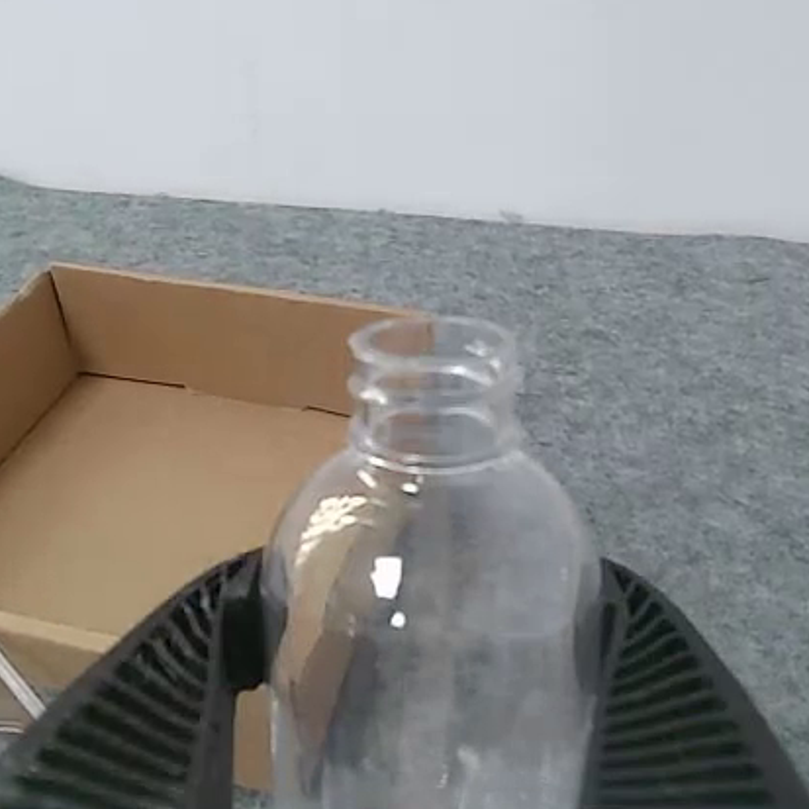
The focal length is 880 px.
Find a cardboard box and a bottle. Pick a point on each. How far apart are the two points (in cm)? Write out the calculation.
Cardboard box: at (120, 433), depth: about 33.9 cm
Bottle: at (429, 572), depth: about 11.0 cm
Offset in the image plane: about 11.3 cm
Depth offset = 33.9 - 11.0 = 22.9 cm
Distance = sqrt(offset in the image plane^2 + depth offset^2) = sqrt(11.3^2 + 22.9^2) = 25.5 cm
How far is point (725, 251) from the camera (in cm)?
43.7
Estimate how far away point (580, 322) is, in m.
0.39
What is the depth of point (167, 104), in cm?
45.9
